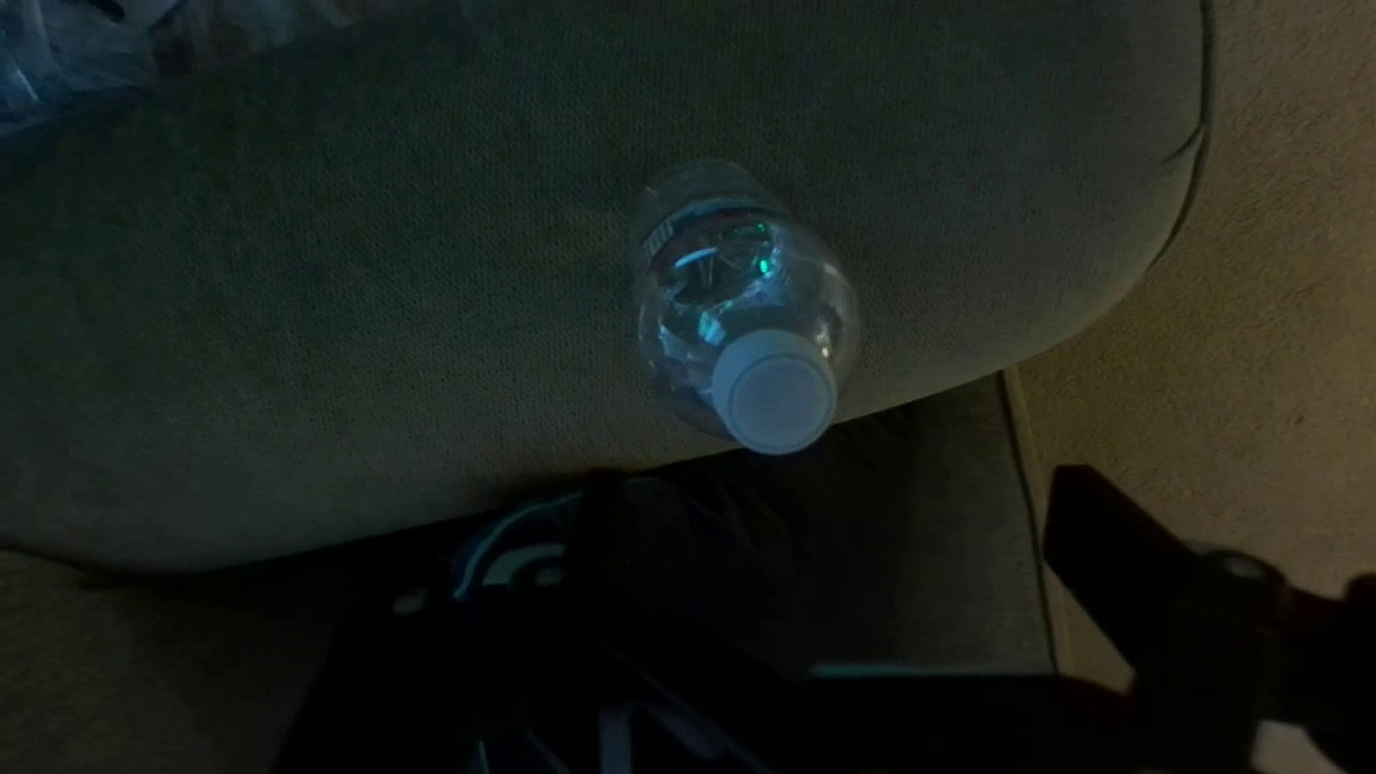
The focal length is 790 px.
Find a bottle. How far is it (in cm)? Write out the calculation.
Location: (743, 288)
Opposite edges: (638, 315), (855, 298)
Span in the image = √((855 - 638)² + (315 - 298)²) = 218 px
True span ≈ 6.0 cm
Depth = focal length × true span / span in the image = 790 × 6.0 / 218 = 21.7 cm
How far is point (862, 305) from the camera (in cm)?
39.6
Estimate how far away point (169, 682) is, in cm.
43.9
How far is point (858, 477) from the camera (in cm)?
59.2
